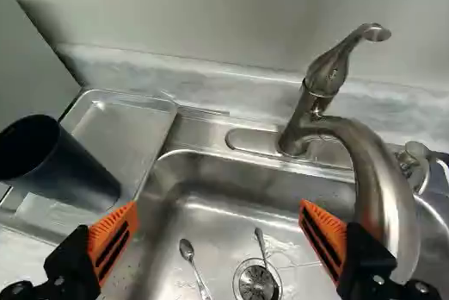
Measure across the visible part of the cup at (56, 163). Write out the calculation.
Actual span ≈ 9.0 cm
Endpoints: (45, 197), (67, 131)
Span in the image = √((67 - 45)² + (197 - 131)²) = 70 px
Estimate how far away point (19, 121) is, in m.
0.249
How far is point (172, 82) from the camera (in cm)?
44.3
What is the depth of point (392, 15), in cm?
27.7
